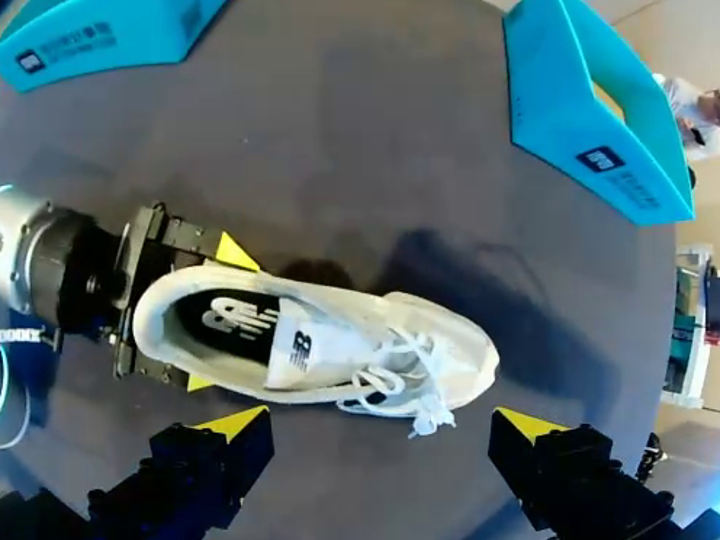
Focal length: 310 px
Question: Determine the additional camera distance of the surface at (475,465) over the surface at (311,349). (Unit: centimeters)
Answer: 12.4 cm.

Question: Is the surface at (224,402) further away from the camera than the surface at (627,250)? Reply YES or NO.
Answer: NO.

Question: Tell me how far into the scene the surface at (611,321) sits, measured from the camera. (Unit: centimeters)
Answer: 37.1 cm.

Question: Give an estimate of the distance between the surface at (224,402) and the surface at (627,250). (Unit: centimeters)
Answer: 64.4 cm.

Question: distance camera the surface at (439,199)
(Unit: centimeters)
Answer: 30.1 cm.

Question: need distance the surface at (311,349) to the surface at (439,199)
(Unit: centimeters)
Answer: 20.6 cm.

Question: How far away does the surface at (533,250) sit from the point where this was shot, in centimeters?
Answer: 33.0 cm.

